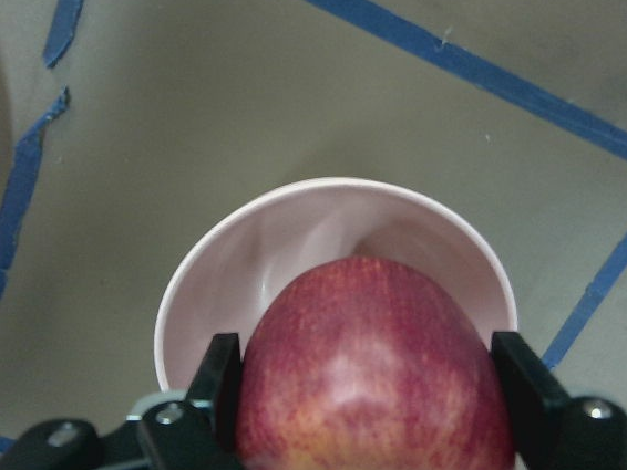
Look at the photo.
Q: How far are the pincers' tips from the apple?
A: Around 0.048 m
